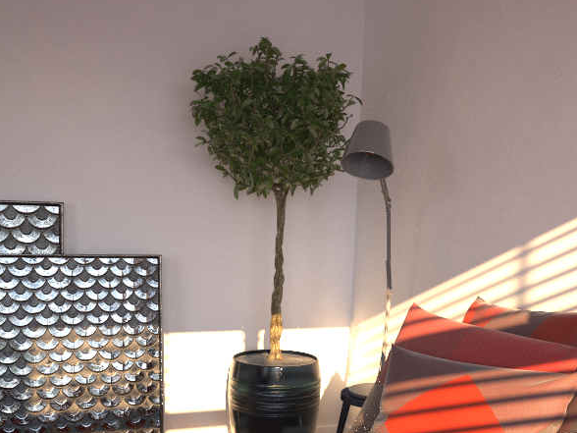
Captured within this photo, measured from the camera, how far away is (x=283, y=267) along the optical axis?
450 cm

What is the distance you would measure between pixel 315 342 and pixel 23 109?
1.82 m

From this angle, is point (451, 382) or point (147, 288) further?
point (147, 288)

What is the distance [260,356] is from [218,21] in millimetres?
1626

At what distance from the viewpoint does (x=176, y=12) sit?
4242 millimetres

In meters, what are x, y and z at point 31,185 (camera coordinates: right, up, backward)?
(-1.15, 0.14, -4.05)

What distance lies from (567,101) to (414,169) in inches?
43.5

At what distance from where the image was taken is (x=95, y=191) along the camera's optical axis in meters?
4.15

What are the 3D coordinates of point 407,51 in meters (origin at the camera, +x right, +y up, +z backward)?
(0.56, 0.77, -4.14)

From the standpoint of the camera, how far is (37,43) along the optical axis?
4034 millimetres

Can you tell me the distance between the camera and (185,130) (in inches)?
169

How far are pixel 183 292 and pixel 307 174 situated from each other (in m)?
0.94

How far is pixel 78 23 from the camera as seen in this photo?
161 inches

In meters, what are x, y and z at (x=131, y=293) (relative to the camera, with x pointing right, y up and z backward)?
(-0.72, -0.35, -4.04)

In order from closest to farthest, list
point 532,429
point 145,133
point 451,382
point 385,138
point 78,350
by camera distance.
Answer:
point 532,429 < point 451,382 < point 385,138 < point 78,350 < point 145,133

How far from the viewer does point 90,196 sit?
4142 mm

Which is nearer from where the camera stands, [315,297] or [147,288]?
[147,288]

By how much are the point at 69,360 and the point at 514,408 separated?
2.31m

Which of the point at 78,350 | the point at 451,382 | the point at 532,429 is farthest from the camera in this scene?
the point at 78,350

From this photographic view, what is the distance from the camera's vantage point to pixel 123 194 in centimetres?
419

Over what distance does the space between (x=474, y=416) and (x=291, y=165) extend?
191cm

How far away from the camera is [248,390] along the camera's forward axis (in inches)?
155

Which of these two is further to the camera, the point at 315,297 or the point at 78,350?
the point at 315,297
